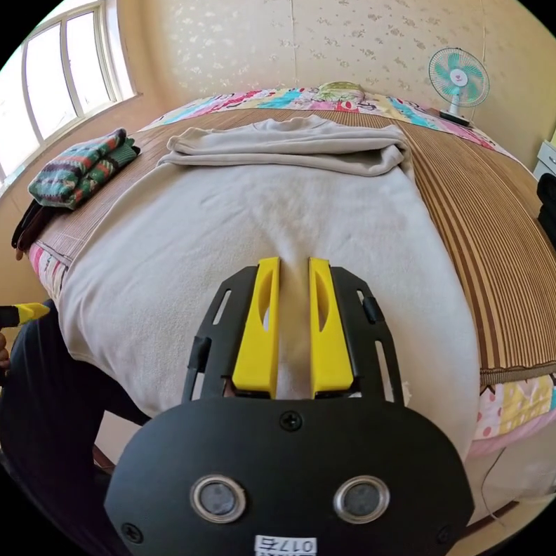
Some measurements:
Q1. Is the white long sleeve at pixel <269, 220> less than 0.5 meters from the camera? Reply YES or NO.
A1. YES

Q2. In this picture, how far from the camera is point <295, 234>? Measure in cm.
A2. I'd say 20.4 centimeters.

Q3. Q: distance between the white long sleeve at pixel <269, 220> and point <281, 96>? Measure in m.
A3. approx 1.289 meters

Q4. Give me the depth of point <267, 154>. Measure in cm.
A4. Looks like 30.3 centimeters.

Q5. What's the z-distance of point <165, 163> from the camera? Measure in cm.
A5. It's 33.1 centimeters away.

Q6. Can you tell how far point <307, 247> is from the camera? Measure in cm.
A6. It's 19.3 centimeters away.

